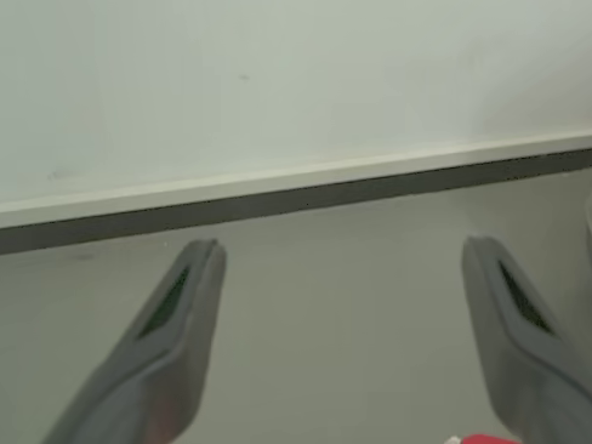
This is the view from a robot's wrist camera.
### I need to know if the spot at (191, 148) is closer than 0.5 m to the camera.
no

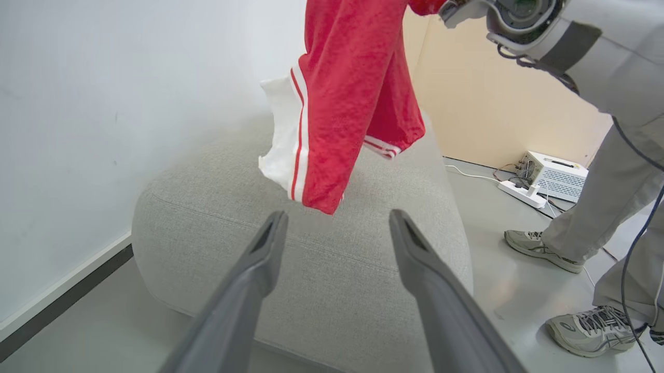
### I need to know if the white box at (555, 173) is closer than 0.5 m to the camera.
no

